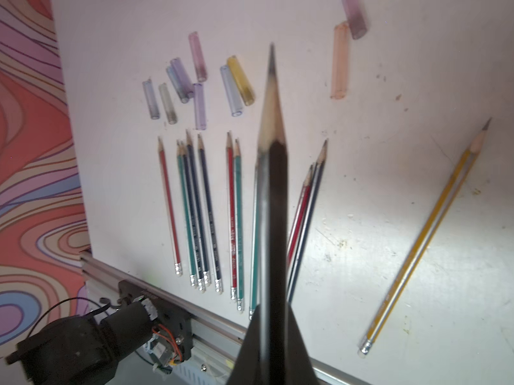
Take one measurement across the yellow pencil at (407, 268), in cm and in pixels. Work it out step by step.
Real size ≈ 18.8 cm
Edges: (362, 353), (489, 119)
Size in the image = √((489 − 362)² + (353 − 119)²) = 266 px
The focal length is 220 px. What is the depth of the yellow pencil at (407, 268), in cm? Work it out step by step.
Distance from the camera = focal length × real size / size in the image = 220 × 18.8 / 266 = 15.5 cm
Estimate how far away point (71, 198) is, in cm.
50.0
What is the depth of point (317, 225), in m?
0.196
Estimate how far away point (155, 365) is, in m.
0.369
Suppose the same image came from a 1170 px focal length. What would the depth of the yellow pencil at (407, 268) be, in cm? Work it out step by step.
Distance from the camera = focal length × real size / size in the image = 1170 × 18.8 / 266 = 82.7 cm
